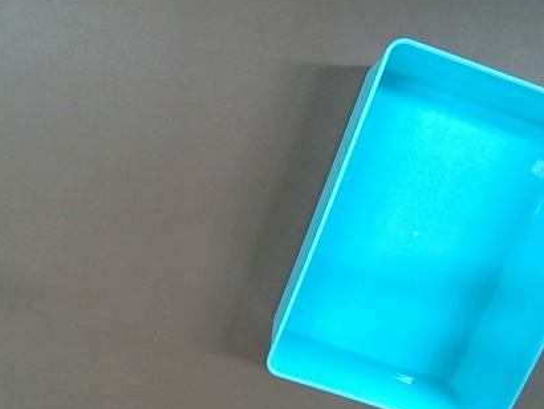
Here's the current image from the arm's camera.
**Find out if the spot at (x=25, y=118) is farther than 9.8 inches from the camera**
Yep.

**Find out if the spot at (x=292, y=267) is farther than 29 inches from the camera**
Nope.

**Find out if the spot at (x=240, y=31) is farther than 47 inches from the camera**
Nope.

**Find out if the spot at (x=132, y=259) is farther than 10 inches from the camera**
Yep.

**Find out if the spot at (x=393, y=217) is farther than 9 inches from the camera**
Yep.

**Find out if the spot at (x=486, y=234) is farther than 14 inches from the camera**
Yep.

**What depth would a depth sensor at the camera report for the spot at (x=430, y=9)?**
Around 21.3 inches.

